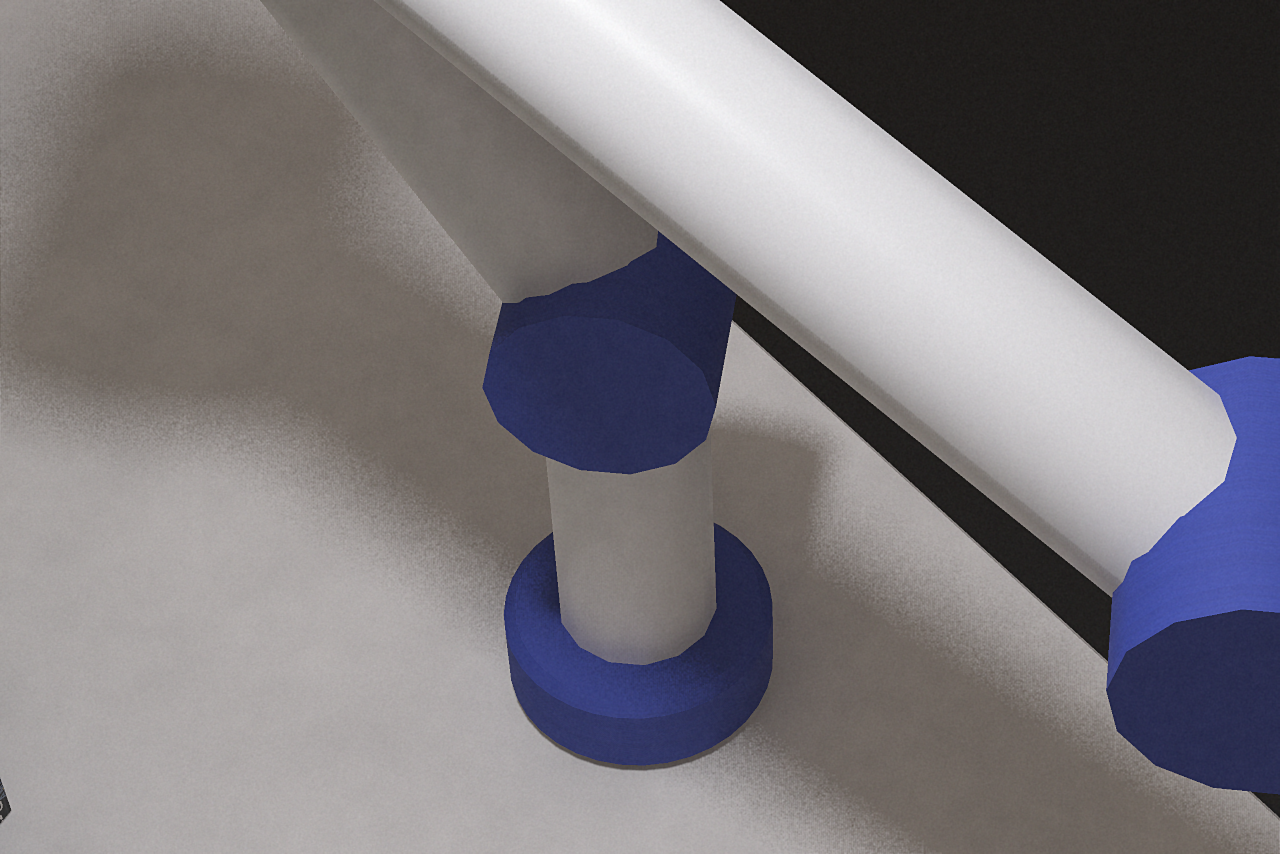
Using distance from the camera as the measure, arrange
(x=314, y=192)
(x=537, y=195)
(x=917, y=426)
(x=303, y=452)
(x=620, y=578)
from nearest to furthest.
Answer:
(x=917, y=426) < (x=537, y=195) < (x=620, y=578) < (x=303, y=452) < (x=314, y=192)

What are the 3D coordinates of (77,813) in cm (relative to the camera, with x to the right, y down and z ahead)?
(-19.1, 13.1, 103.1)

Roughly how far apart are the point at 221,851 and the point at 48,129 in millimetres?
371

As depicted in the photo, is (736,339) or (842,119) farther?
(736,339)

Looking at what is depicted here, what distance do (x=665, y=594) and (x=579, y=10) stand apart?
0.312 metres

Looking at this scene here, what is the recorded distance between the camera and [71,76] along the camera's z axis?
50.29 inches

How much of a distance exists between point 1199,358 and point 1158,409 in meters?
1.279

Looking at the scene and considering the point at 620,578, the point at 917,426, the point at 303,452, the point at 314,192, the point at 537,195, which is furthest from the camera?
the point at 314,192

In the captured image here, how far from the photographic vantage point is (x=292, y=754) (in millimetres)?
1044

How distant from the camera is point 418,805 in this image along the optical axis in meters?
1.028

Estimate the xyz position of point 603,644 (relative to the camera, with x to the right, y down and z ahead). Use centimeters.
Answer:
(-1.2, 7.3, 101.5)

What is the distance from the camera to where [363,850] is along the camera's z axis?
1.017 m

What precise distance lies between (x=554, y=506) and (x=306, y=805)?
0.464ft

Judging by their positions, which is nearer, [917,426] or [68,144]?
[917,426]

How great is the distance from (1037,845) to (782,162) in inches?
14.52

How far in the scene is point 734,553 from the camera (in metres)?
1.050

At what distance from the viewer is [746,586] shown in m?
1.040

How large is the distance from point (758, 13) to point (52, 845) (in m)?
1.281

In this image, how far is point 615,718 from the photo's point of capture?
3.317ft

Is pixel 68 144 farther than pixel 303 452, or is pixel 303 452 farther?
pixel 68 144

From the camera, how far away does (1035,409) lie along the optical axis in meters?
0.701

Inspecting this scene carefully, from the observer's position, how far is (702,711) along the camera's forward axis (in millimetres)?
1016

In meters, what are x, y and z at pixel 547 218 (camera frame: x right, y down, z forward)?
(-0.026, -0.060, 0.871)
